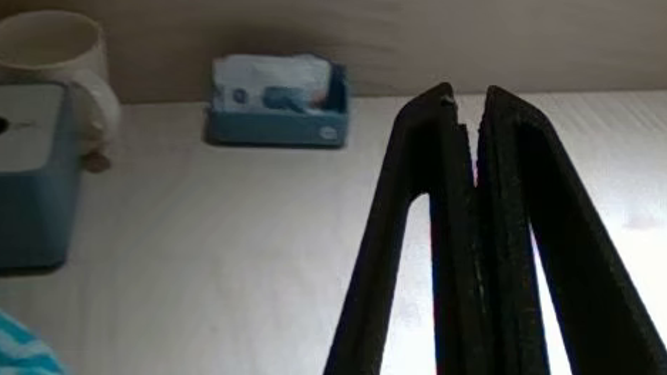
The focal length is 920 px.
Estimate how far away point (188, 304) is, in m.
0.62
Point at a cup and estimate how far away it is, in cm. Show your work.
Location: (44, 44)
Opposite edges: (2, 19), (120, 109)
Span in the image = sqrt((120 - 2)^2 + (109 - 19)^2) = 148 px
Actual span: about 11.6 cm
Distance from the camera = focal length * actual span / span in the image = 920 * 11.6 / 148 = 72.1 cm
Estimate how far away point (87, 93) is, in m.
0.67
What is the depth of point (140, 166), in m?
0.73
